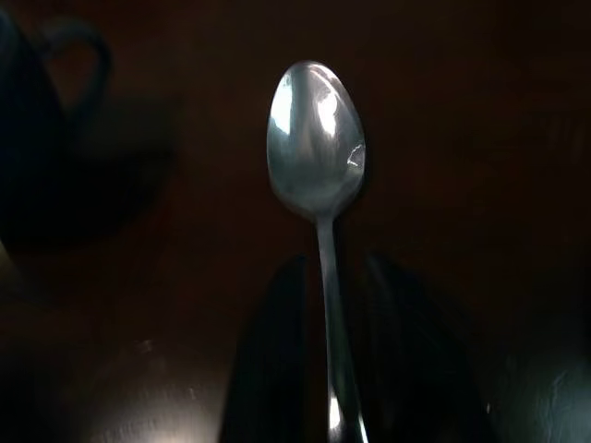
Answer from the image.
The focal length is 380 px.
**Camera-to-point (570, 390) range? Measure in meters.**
0.101 meters

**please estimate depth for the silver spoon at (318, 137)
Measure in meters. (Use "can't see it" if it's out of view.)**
0.128 meters

